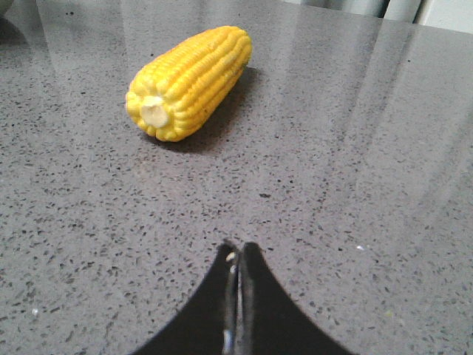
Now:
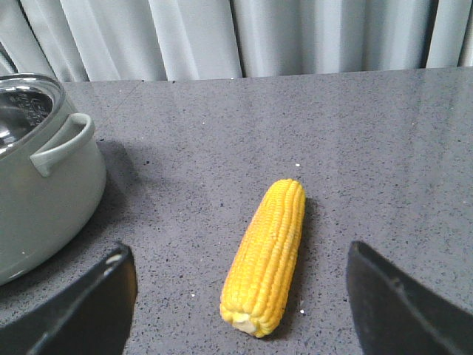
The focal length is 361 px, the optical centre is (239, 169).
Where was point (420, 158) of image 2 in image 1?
[371, 64]
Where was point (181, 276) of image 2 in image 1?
[83, 93]
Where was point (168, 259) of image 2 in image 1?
[70, 79]
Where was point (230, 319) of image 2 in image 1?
[137, 110]
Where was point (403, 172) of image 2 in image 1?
[353, 69]
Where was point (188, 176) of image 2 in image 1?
[118, 31]
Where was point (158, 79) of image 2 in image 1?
out of view
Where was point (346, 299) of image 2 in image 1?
[278, 137]
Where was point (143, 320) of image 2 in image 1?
[19, 116]
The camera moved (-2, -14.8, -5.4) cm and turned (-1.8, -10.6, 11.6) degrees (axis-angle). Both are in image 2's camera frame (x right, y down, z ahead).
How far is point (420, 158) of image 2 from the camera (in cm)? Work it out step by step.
Match in image 1: (371, 64)
Lens distortion: small
Without the rotation = (371, 64) rotated by (1.8, 10.6, -11.6) degrees = (426, 8)
Shift in y = 8 - 158 = -150 px
Pixels from centre = 8 - 169 = -161 px
Depth = (focal length · move down - pixels from centre · move ahead) / shift = (361 · (-14.8) - (-161) · (-5.4)) / (-150) = (-5342.8 - 869.4) / (-150) = -6212.2 / (-150) = 41.4 cm
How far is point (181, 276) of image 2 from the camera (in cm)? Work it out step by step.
Match in image 1: (83, 93)
Lens distortion: small
Without the rotation = (83, 93) rotated by (1.8, 10.6, -11.6) degrees = (144, 111)
Shift in y = 111 - 276 = -165 px
Pixels from centre = 111 - 169 = -58 px
Depth = (focal length · move down - pixels from centre · move ahead) / shift = (361 · (-14.8) - (-58) · (-5.4)) / (-165) = (-5342.8 - 313.2) / (-165) = -5656 / (-165) = 34.3 cm
